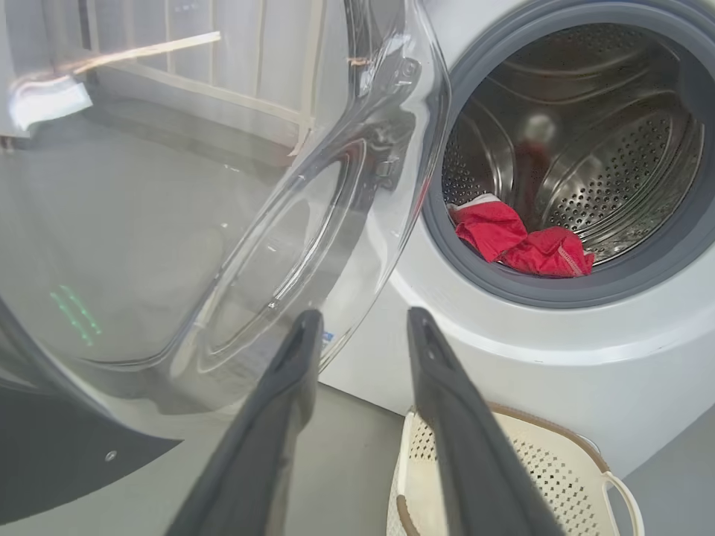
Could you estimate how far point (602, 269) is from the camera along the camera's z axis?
17.86 inches

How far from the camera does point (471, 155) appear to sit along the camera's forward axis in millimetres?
750

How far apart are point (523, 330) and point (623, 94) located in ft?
1.546

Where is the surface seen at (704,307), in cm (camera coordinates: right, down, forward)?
(40.3, 4.6, 40.3)

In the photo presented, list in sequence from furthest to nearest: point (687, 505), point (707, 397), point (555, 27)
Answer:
point (687, 505), point (707, 397), point (555, 27)

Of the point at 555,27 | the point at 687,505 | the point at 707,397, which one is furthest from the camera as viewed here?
the point at 687,505

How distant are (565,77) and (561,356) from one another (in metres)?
0.488

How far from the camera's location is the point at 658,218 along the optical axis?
0.422 metres

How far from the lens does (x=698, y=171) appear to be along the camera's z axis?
0.377m

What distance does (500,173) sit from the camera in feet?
2.450

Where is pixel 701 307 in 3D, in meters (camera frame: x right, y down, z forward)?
(0.400, 0.045, 0.404)

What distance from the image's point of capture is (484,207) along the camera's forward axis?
1.678ft

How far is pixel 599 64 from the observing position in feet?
2.007

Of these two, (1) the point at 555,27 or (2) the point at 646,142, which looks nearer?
(1) the point at 555,27

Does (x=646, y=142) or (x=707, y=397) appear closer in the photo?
(x=707, y=397)

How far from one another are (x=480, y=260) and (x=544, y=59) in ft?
1.311

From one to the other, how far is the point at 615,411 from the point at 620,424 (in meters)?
0.027

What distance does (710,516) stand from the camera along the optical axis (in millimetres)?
594

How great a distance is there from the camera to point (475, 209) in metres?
0.515

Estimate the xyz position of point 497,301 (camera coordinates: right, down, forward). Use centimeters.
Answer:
(19.0, 4.7, 48.9)

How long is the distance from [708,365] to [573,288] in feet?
0.596

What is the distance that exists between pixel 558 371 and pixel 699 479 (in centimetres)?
51.8

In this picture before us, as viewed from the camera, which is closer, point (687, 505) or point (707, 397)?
point (707, 397)
